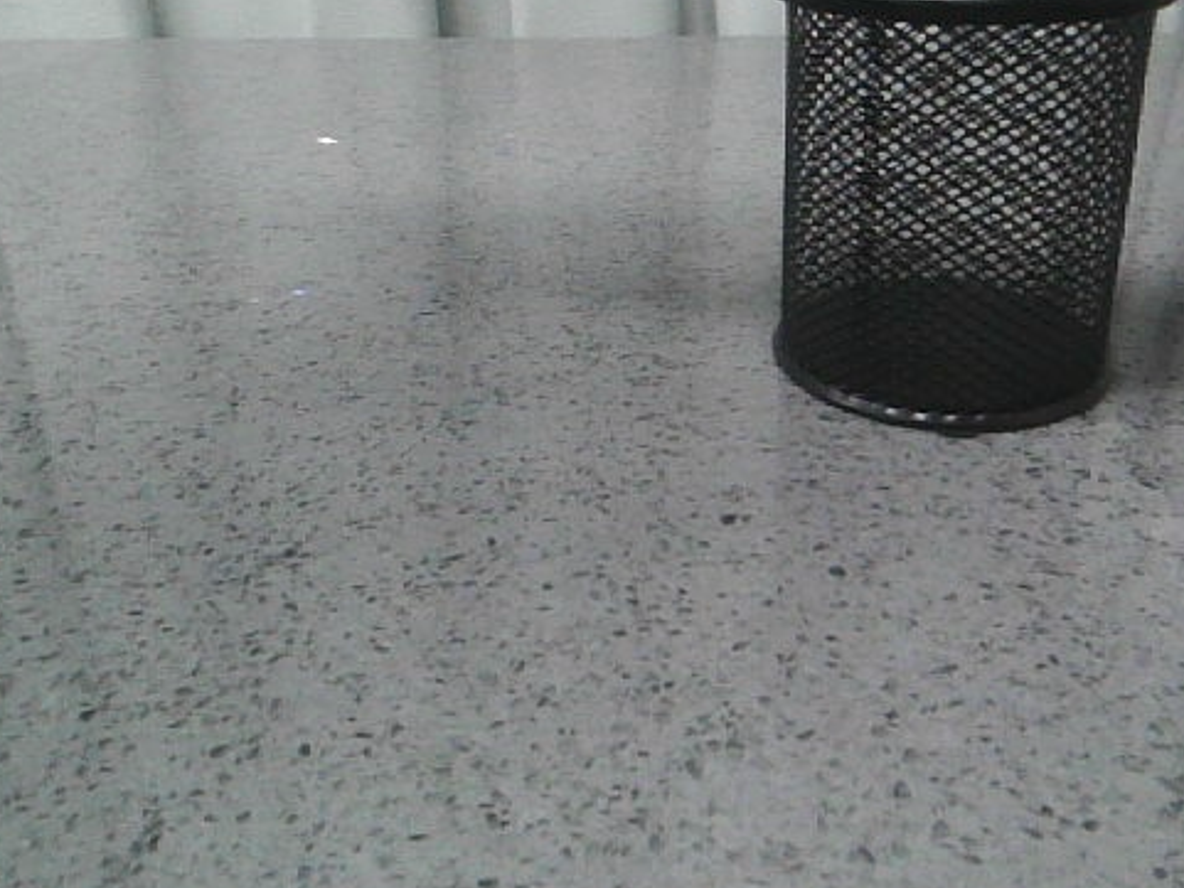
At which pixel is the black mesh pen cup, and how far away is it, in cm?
(966, 111), 24.3 cm
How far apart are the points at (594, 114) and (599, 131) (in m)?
0.011
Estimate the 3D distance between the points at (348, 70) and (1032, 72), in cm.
51.4
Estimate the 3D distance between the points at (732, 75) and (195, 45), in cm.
31.6
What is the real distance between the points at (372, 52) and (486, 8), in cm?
7.5
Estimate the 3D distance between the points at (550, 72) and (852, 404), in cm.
44.7
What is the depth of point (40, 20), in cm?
66.7
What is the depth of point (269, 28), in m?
0.707
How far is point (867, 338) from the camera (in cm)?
27.1
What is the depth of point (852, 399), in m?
0.276
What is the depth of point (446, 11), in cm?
71.1
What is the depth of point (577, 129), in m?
0.691
